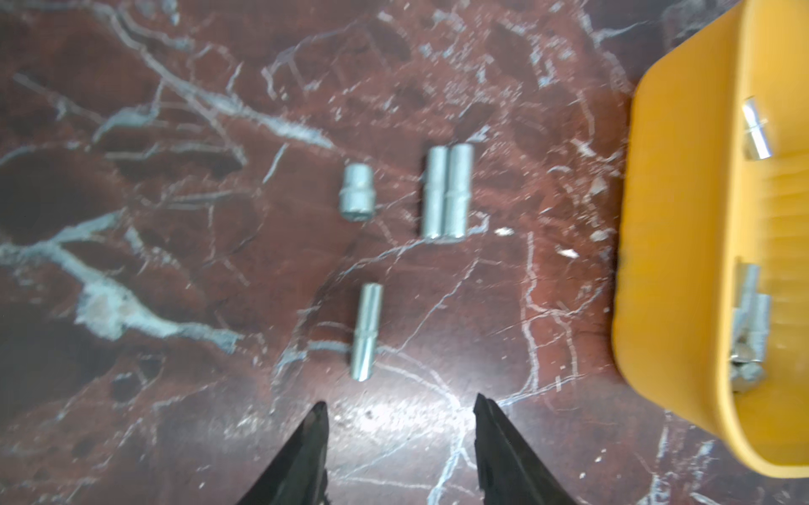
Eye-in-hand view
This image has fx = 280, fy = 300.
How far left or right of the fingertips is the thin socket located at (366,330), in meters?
Close to 0.019 meters left.
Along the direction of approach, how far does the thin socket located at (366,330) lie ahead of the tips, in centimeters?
About 4.9 centimeters along the axis.
